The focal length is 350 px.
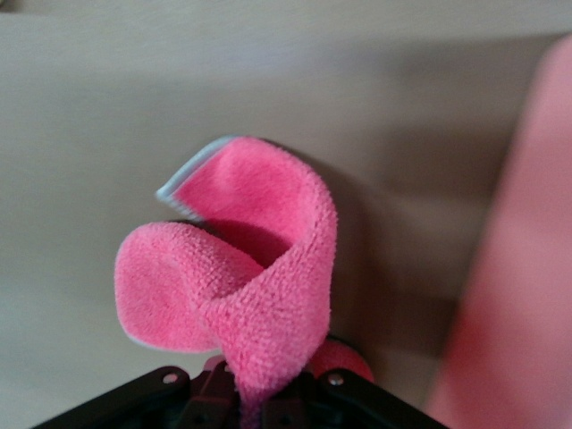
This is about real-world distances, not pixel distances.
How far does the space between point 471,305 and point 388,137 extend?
3.64 inches

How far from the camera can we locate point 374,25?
136 millimetres

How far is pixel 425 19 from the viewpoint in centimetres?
13.1

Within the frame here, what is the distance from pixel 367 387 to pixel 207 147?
12.3 centimetres

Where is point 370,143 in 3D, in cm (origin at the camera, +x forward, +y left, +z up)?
(15.3, -3.6, 3.2)

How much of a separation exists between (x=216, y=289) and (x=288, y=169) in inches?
2.27

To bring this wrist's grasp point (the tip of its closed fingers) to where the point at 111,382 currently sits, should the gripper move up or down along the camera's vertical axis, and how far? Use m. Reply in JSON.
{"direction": "down", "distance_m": 0.064}

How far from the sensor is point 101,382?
25.5 centimetres

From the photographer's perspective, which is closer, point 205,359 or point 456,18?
point 456,18

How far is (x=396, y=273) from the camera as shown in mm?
173

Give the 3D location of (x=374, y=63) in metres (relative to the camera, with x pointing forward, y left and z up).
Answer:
(0.140, -0.035, 0.062)

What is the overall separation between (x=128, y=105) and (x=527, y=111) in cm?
17.8

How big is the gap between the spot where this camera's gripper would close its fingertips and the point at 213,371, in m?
0.050

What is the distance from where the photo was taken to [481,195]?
0.492 ft

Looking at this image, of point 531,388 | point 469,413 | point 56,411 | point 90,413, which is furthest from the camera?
point 56,411

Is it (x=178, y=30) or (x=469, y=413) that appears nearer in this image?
(x=178, y=30)

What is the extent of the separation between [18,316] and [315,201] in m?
0.249

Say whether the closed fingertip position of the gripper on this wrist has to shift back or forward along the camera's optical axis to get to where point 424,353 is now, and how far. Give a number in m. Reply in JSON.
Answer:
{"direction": "forward", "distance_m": 0.022}

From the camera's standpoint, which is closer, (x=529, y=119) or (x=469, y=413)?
(x=529, y=119)

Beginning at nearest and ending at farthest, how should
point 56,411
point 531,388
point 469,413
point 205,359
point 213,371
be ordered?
point 213,371
point 531,388
point 469,413
point 205,359
point 56,411

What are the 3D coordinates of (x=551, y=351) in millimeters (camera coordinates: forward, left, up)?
(147, -113, -58)

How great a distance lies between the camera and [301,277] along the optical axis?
0.381 feet

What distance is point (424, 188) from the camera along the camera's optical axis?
0.507ft

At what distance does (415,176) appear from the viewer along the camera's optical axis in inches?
6.04

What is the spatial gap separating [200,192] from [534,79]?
0.146 meters

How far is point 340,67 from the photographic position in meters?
0.144

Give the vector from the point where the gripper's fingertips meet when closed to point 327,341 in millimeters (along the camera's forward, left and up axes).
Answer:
(25, -32, -9)
